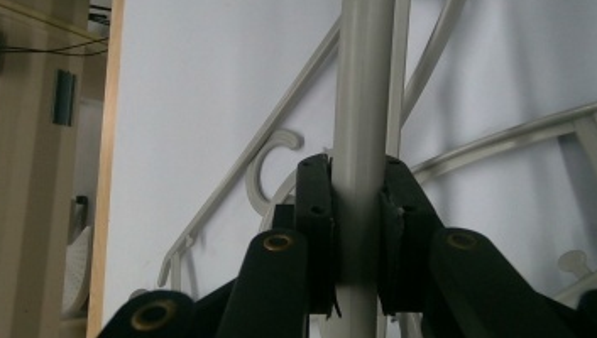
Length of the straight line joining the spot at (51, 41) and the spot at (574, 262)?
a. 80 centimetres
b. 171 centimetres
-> b
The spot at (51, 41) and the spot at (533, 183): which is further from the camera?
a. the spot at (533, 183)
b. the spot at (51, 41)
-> b
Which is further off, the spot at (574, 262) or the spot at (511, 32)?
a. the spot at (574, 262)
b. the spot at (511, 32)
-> b
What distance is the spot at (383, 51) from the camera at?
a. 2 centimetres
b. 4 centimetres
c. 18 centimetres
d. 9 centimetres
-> d
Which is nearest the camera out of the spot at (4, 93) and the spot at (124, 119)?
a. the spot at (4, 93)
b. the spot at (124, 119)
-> b
